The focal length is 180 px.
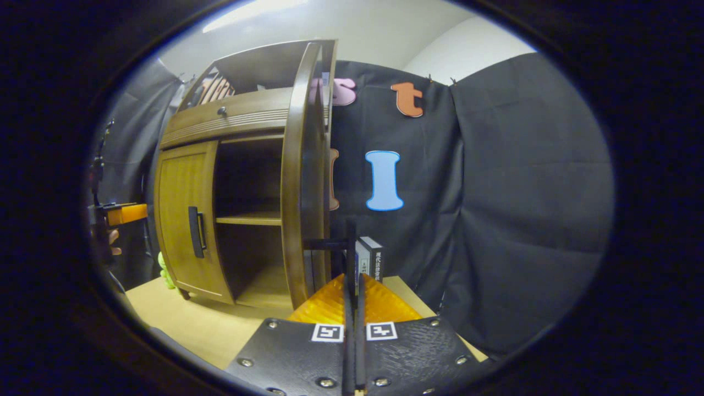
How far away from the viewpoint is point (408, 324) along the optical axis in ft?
0.189

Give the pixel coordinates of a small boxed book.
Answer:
(370, 258)

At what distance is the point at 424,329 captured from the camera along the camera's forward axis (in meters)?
0.053

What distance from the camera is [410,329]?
54mm

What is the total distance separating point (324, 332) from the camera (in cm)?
5.6
